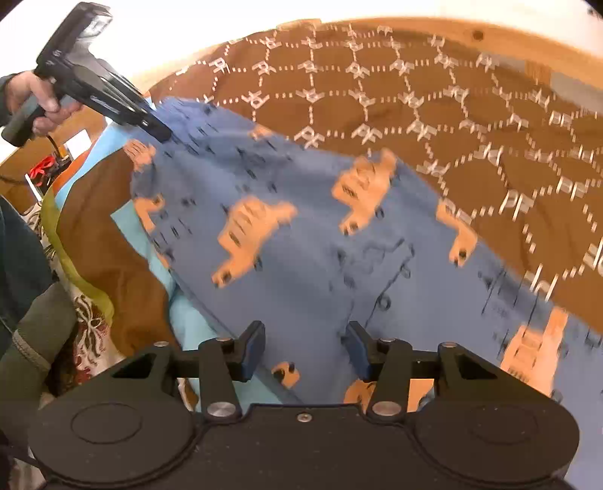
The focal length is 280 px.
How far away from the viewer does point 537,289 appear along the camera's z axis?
167 millimetres

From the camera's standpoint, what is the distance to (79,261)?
23.9 cm

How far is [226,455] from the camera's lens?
0.040 m

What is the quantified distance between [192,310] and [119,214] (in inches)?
7.03

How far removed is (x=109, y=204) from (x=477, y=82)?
1.747ft

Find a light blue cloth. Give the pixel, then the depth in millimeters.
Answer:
(196, 332), 192 millimeters

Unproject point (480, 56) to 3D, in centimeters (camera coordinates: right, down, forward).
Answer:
(28.2, -32.9, 29.6)

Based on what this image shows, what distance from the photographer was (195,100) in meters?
0.322

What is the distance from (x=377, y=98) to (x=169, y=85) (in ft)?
0.994

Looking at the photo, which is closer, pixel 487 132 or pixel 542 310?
pixel 542 310

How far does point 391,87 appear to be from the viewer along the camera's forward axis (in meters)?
0.347

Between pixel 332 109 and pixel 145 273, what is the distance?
298 mm

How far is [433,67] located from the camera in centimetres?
32.7

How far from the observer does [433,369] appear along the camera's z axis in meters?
0.078

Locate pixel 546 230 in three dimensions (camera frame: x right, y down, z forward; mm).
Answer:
(207, -26, 175)

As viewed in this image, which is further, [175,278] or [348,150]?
[348,150]

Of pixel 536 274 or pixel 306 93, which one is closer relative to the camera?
pixel 536 274

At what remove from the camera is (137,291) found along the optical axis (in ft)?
0.715
